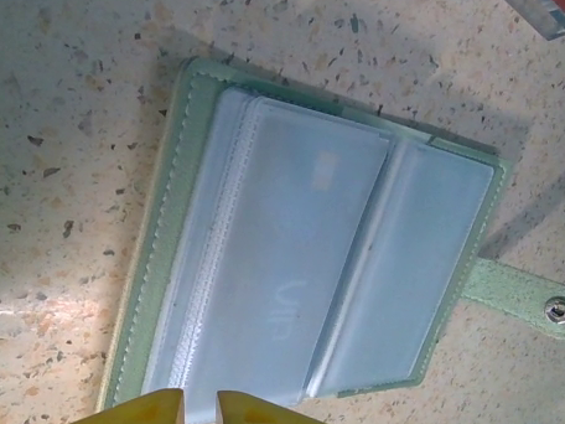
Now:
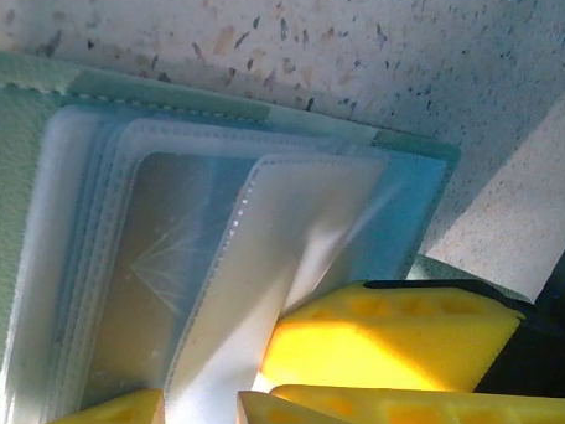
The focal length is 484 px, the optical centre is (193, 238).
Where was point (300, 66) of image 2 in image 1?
[372, 81]
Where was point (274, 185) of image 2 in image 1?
[354, 155]
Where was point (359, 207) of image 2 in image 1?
[424, 191]
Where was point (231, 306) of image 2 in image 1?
[323, 240]
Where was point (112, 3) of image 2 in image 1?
[260, 38]
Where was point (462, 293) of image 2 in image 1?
moved
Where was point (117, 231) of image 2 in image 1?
[257, 162]
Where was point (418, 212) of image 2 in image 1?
[480, 207]
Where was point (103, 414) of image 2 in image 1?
on the gripper
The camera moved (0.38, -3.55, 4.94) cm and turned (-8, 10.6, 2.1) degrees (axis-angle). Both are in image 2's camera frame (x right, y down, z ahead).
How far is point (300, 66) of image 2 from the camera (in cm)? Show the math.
In image 1: (372, 81)
Lens distortion: small
Corrected for the turn = (372, 81) rotated by (8, -10.6, -2.1) degrees = (276, 7)
Shift in y = 7 − 66 = -59 px
Pixels from centre = 7 − 238 = -231 px
Depth = (focal length × move down − pixels from centre × move ahead) ÷ shift = (484 × (-3.55) − (-231) × 4.94) ÷ (-59) = (-1718.2 − (-1141.14)) ÷ (-59) = -577.06 ÷ (-59) = 9.8 cm
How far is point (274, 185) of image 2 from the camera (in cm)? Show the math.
In image 1: (354, 155)
Lens distortion: small
Corrected for the turn = (354, 155) rotated by (8, -10.6, -2.1) degrees = (259, 84)
Shift in y = 84 − 185 = -101 px
Pixels from centre = 84 − 238 = -154 px
Depth = (focal length × move down − pixels from centre × move ahead) ÷ shift = (484 × (-3.55) − (-154) × 4.94) ÷ (-101) = (-1718.2 − (-760.76)) ÷ (-101) = -957.44 ÷ (-101) = 9.5 cm
